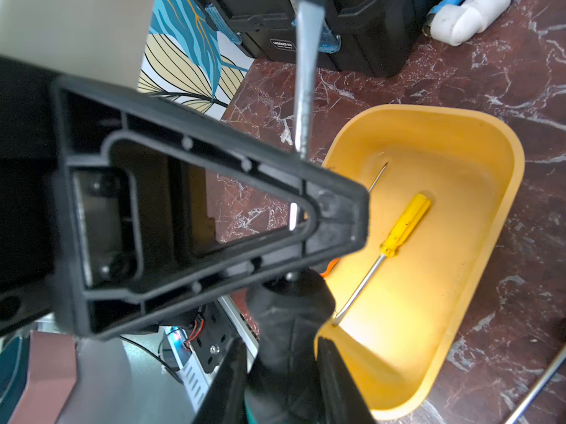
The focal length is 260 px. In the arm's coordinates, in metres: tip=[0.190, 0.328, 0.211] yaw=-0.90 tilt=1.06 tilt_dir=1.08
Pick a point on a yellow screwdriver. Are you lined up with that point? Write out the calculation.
Yellow screwdriver: pixel (405, 222)
Where the gripper would land if lowered straight down: (410, 350)
Gap right in the picture ≈ 0.021 m
Gap up in the picture ≈ 0.106 m
Picture right, in the arm's axes = (cos(yaw), sin(yaw)) = (cos(-0.90), sin(-0.90)) = (0.622, -0.783)
Picture up, in the arm's axes = (-sin(yaw), cos(yaw)) = (0.783, 0.622)
Move = gap right × picture right + gap up × picture up = 0.021 × (0.622, -0.783) + 0.106 × (0.783, 0.622) = (0.096, 0.049) m
New position = tip + move = (0.190, 0.328) + (0.096, 0.049) = (0.286, 0.377) m
Distance to move = √(0.096² + 0.049²) = 0.108 m
Lined up (within 0.02 m)? 0.108 ≥ 0.02, so no
